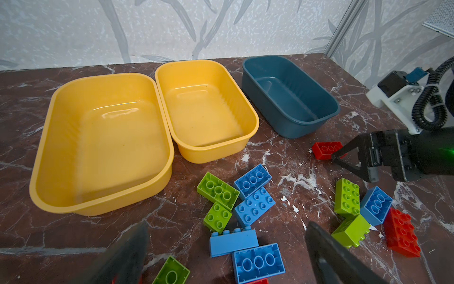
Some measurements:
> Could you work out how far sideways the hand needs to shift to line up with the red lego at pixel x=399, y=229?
Right by 290 millimeters.
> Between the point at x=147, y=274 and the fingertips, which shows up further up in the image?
The fingertips.
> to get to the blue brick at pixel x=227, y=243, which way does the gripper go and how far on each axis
Right by 4 millimeters; down by 117 millimeters; forward by 69 millimeters.
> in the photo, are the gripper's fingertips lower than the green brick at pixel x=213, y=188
Yes.
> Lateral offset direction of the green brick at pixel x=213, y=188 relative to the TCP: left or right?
Left.
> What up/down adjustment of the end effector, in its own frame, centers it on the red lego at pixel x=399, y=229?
Down by 152 millimeters.
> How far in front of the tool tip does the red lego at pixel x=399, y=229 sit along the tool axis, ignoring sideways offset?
110 millimeters.
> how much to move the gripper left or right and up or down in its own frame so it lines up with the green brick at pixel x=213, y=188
Left by 18 millimeters; down by 96 millimeters.
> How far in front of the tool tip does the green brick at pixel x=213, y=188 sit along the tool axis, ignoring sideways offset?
142 millimeters.
